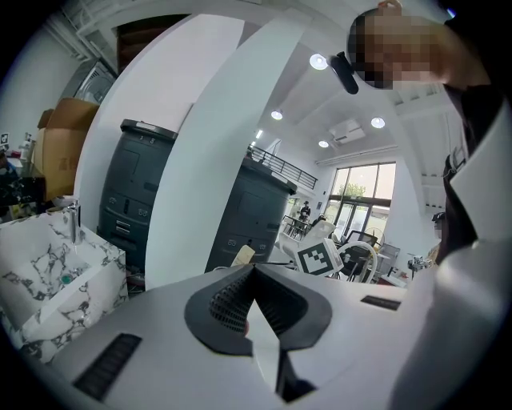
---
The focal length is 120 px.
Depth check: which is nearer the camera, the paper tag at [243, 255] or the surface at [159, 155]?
The closer one is the paper tag at [243, 255].
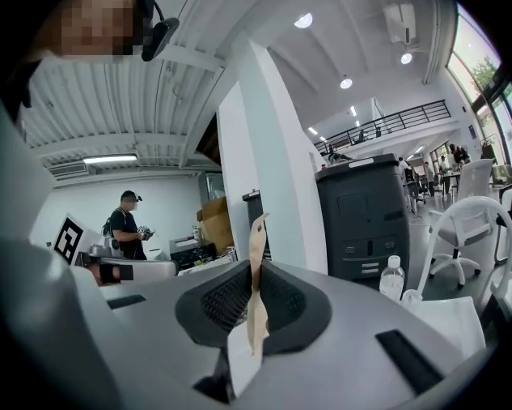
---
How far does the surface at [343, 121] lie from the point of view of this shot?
The camera is 166.7 inches from the surface at [343, 121].
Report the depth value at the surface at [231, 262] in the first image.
About 27.8 inches from the camera.
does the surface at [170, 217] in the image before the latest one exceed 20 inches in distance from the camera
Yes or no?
no
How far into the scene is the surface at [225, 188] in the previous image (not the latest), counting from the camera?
That's 13.7 inches.
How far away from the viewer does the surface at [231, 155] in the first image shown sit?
Looks like 13.3 inches.
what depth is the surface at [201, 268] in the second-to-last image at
Depth: 14.2 inches.
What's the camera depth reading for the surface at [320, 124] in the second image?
Looks like 192.5 inches.
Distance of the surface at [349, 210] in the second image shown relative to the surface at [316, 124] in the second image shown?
Best guess: 251.2 inches.
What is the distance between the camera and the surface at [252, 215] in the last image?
The surface at [252, 215] in the last image sits about 47.6 inches away.
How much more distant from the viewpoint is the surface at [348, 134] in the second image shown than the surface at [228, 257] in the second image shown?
Around 131.9 inches, I think.
